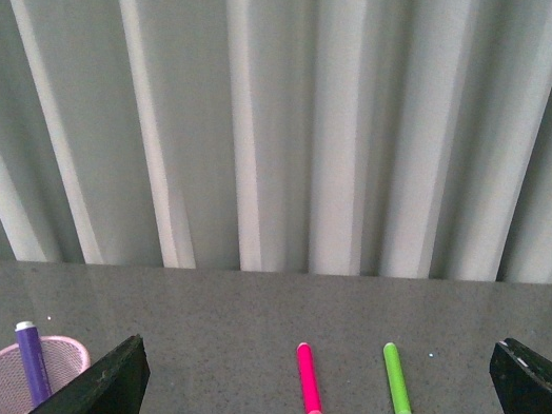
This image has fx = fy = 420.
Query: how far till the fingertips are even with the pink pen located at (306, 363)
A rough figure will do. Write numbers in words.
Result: twenty-six centimetres
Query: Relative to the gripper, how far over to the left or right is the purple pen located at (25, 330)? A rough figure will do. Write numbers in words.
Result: twenty-two centimetres to the left
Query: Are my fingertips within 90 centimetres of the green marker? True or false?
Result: true
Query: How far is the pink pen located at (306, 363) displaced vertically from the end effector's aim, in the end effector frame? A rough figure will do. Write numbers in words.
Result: twenty-six centimetres down
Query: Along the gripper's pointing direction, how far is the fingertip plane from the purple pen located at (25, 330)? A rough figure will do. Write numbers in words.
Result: nineteen centimetres
